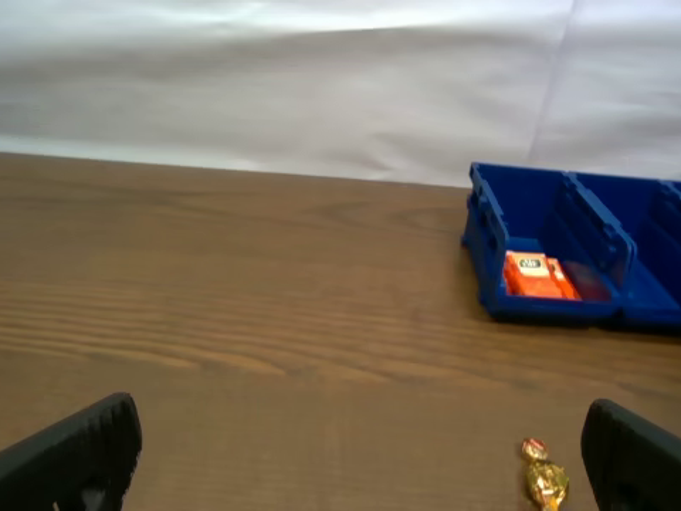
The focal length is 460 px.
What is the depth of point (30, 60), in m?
0.568
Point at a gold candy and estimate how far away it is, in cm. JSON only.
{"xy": [546, 476], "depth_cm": 25.2}
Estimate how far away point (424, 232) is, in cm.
50.8
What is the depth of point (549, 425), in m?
0.300
